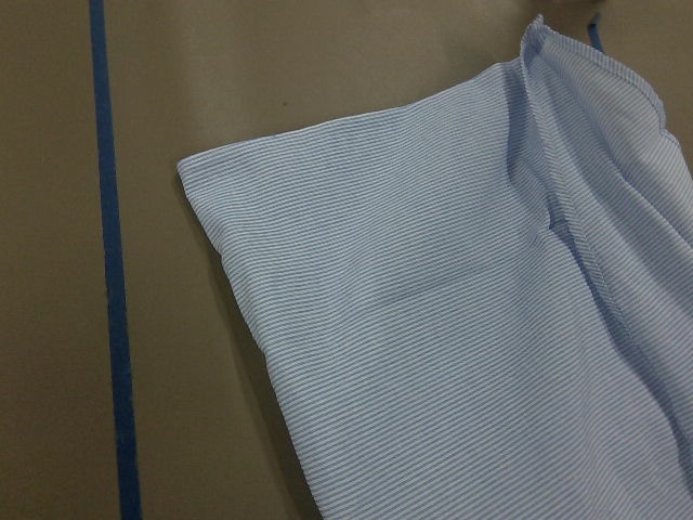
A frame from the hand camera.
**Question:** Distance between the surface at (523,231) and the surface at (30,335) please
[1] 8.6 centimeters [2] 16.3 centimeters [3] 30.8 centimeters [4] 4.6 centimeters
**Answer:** 3

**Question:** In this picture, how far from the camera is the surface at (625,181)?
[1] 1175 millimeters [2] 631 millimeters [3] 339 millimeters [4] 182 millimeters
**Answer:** 3

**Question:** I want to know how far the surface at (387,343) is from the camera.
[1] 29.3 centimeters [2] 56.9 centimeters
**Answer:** 1

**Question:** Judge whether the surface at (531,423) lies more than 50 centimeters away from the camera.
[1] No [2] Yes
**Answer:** 1

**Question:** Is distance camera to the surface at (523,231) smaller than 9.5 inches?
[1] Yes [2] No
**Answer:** 2

